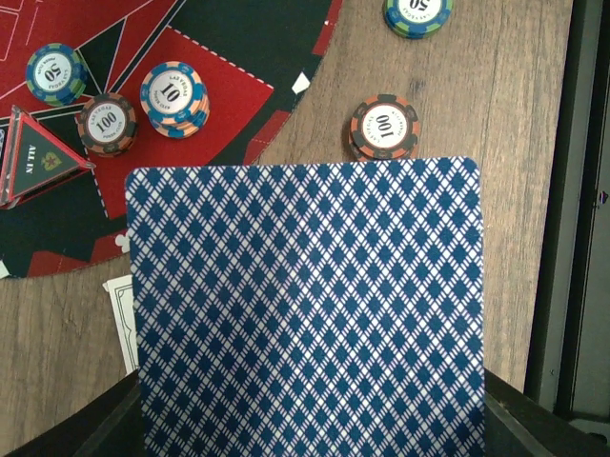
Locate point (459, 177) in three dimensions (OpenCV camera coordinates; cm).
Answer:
(2.5, -0.9, 6.3)

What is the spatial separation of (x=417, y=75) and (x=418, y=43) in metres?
0.021

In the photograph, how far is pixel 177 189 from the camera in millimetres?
64

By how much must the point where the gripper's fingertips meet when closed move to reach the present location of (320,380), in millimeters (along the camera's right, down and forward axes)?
(1, -9, -32)

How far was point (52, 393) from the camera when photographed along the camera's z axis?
9.62 inches

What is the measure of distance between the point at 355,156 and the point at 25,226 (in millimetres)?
227

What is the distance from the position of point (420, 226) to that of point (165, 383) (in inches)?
2.05

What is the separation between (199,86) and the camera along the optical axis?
228mm

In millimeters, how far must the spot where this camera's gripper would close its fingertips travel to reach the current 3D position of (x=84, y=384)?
219

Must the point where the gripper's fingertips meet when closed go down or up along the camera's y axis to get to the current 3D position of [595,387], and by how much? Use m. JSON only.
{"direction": "down", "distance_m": 0.055}

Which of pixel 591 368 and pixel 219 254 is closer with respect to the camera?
pixel 219 254

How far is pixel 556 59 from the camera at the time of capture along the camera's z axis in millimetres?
228

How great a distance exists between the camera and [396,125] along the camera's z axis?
0.723 feet

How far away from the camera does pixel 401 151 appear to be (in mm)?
220

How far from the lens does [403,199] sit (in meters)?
0.064

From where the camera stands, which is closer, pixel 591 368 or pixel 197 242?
pixel 197 242

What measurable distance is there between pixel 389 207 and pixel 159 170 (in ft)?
0.130

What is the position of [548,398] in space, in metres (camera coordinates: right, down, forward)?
(0.140, 0.097, 0.215)

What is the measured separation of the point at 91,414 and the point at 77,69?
0.257m

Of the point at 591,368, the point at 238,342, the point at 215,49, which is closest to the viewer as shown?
the point at 238,342

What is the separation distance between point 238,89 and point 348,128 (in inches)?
2.99

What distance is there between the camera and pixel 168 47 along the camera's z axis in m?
0.250

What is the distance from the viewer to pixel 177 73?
0.229m

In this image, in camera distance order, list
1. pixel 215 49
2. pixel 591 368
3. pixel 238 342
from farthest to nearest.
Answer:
pixel 215 49 > pixel 591 368 > pixel 238 342

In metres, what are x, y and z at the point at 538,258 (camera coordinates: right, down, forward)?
(0.138, 0.016, 0.221)

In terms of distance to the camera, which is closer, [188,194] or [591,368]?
[188,194]

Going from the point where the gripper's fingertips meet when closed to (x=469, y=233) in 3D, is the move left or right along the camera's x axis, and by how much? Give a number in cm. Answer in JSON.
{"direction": "right", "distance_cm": 2.7}
